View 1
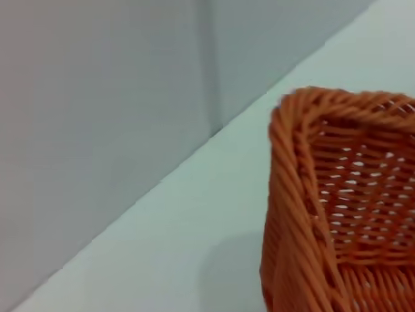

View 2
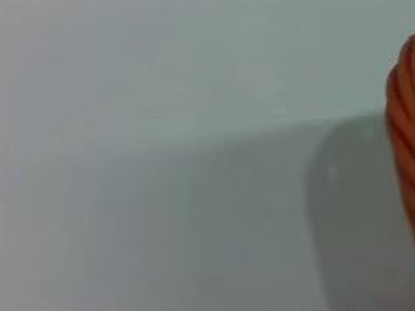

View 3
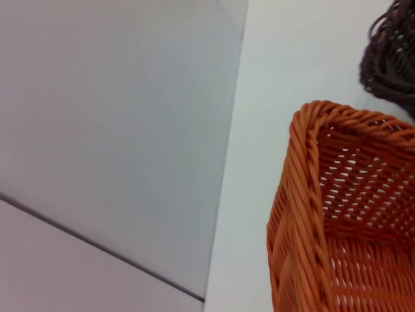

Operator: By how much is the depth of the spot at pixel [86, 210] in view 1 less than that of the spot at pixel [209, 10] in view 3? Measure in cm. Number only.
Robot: 18.0
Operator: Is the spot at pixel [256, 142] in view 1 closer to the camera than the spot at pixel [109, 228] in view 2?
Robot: no
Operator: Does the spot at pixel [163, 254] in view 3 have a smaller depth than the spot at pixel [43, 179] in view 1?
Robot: no
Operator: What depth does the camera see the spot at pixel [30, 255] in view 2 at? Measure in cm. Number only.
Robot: 27.4
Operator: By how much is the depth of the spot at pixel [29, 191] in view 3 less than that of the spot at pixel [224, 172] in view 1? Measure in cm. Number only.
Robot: 14.4
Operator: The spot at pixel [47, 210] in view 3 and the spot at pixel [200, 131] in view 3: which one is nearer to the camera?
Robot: spot at pixel [47, 210] in view 3
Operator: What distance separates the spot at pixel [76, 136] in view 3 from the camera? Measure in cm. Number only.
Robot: 33.2
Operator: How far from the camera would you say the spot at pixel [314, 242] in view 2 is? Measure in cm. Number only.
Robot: 27.7
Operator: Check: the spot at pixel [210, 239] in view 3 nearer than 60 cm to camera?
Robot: yes
